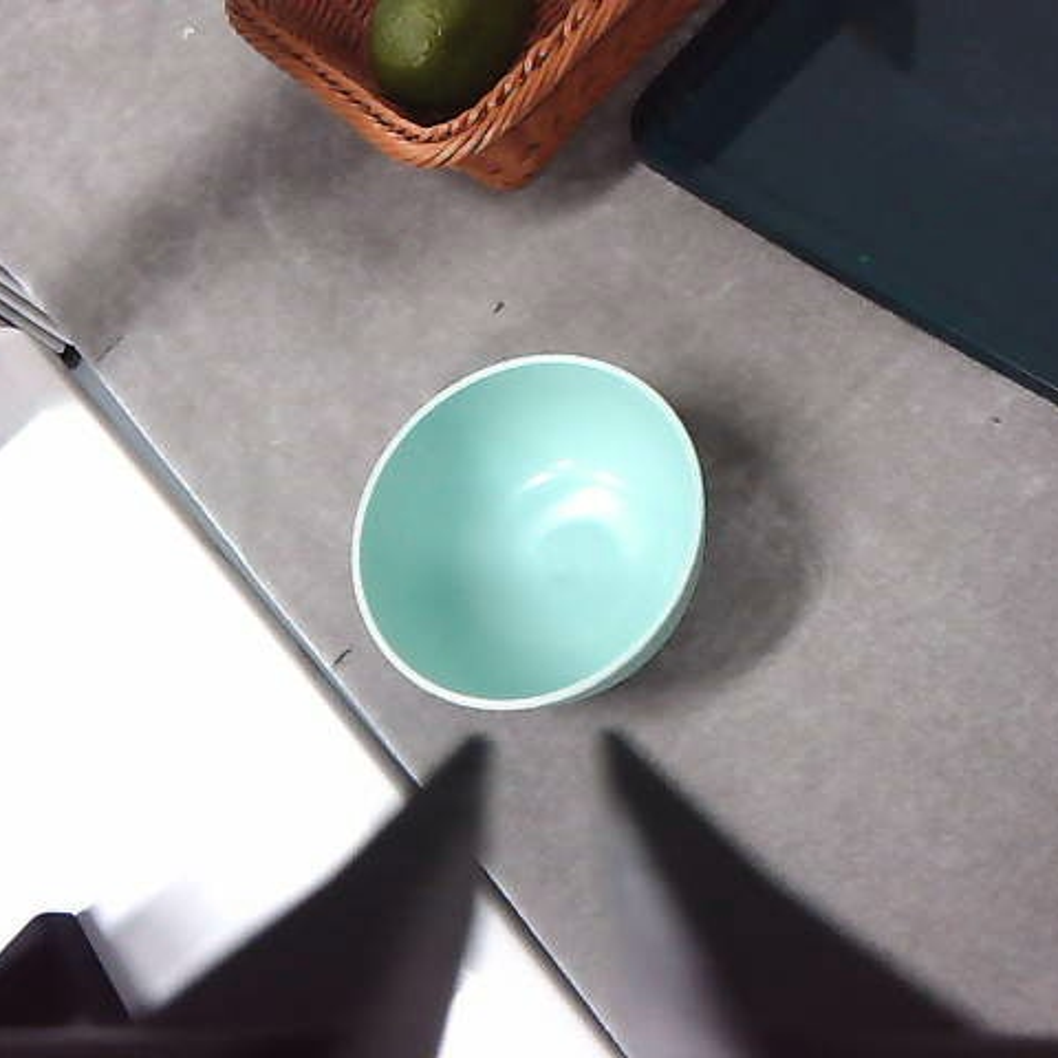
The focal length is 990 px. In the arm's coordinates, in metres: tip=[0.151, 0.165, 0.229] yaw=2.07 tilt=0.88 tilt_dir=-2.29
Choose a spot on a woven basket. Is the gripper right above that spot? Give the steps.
Woven basket: at (589, 42)
Going straight down, the gripper lands at: (803, 899)
Gap right in the image ≈ -0.037 m
Gap up in the image ≈ 0.292 m
Image right, in the arm's axes = (cos(yaw), sin(yaw)) = (cos(2.07), sin(2.07)) = (-0.479, 0.878)
Image up, in the arm's axes = (-sin(yaw), cos(yaw)) = (-0.878, -0.479)
Move = gap right * image right + gap up * image up = -0.037 * (-0.479, 0.878) + 0.292 * (-0.878, -0.479) = (-0.239, -0.172) m
Goal = tip + move = (0.151, 0.165) + (-0.239, -0.172) = (-0.088, -0.007) m
Distance to move = sqrt((-0.239)^2 + (-0.172)^2) = 0.294 m
Lined up (within 0.02 m)? 0.294 >= 0.02, so no
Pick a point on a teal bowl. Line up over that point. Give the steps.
Teal bowl: at (530, 538)
Going straight down, the gripper lands at: (803, 899)
Gap right in the image ≈ -0.083 m
Gap up in the image ≈ 0.125 m
Image right, in the arm's axes = (cos(yaw), sin(yaw)) = (cos(2.07), sin(2.07)) = (-0.479, 0.878)
Image up, in the arm's axes = (-sin(yaw), cos(yaw)) = (-0.878, -0.479)
Move = gap right * image right + gap up * image up = -0.083 * (-0.479, 0.878) + 0.125 * (-0.878, -0.479) = (-0.070, -0.133) m
Goal = tip + move = (0.151, 0.165) + (-0.070, -0.133) = (0.081, 0.032) m
Distance to move = sqrt((-0.070)^2 + (-0.133)^2) = 0.150 m
Lined up before moving (within 0.02 m)? 0.150 >= 0.02, so no
